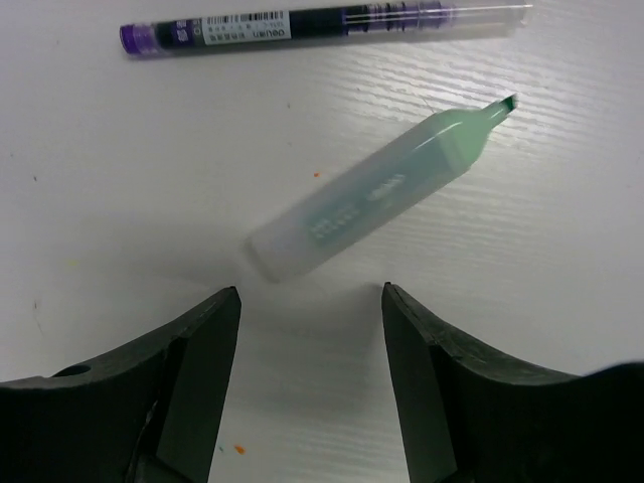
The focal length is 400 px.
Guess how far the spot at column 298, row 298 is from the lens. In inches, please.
The camera is 6.1 in from the spot at column 298, row 298.
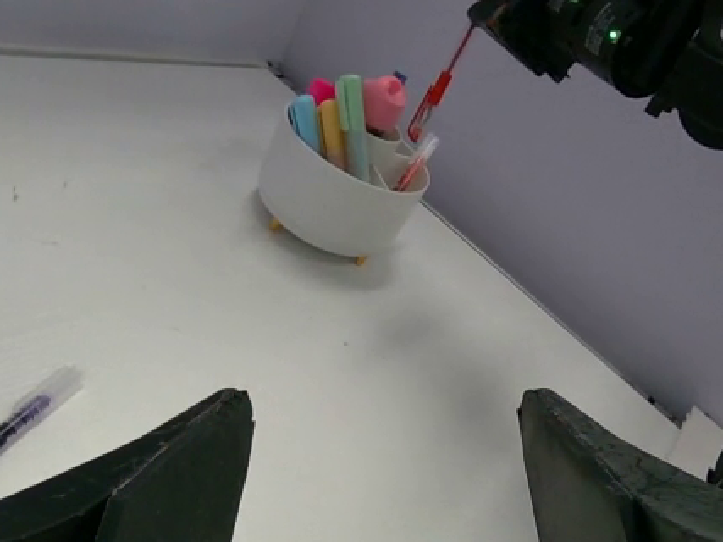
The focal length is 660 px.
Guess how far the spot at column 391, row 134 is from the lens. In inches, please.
The camera is 24.6 in from the spot at column 391, row 134.
